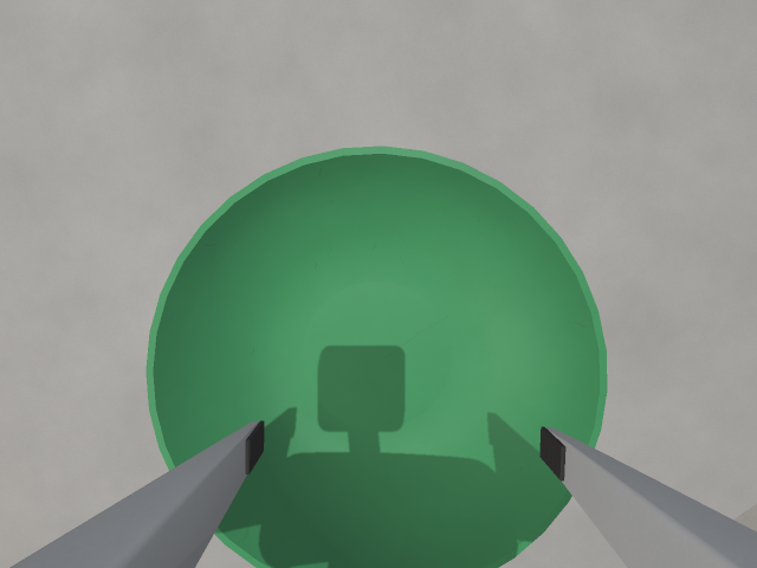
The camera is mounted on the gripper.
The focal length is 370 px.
How much left-right adjustment before the fingers are lined up with the bowl at (x=379, y=361)? (Unit: cm) Answer: 0.8 to the left
Could you work out how far sideways the hand has to go to line up with point (x=621, y=311)? (Unit: cm) Answer: 12.0 to the right
Say whether the arm needs to shift left or right to align with point (x=672, y=473). Answer: right
I need the distance between the fingertips and point (x=508, y=410). (Unit: cm) Answer: 7.9
Is the gripper going to be short of point (x=621, y=311) even after moving 10 centimetres in the direction it points? Answer: No.
How much farther forward along the gripper's axis is the bowl at (x=379, y=361) than the fingertips? (Unit: cm) Answer: 6.7
What's the along-axis gap between the gripper tips and point (x=672, y=473)? (Unit: cm) Answer: 6.8
